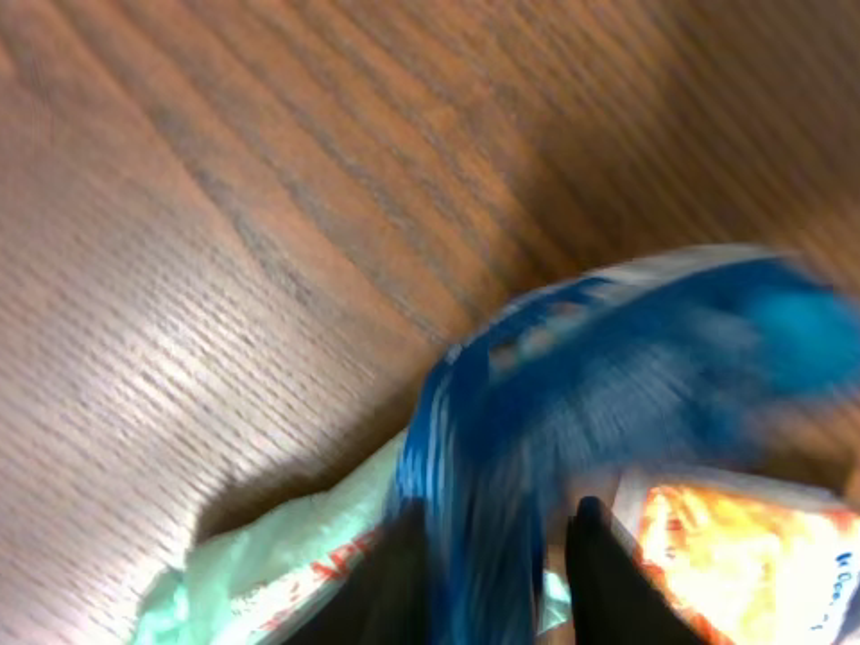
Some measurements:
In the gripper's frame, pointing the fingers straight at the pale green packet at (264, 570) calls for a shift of 0.056 m to the left and 0.046 m down.
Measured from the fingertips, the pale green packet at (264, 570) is 0.079 m away.
